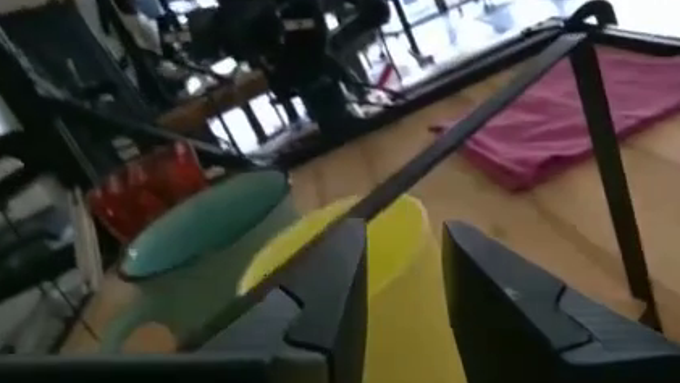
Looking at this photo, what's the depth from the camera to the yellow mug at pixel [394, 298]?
roughly 191 mm
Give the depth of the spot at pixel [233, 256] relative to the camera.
roughly 277 mm
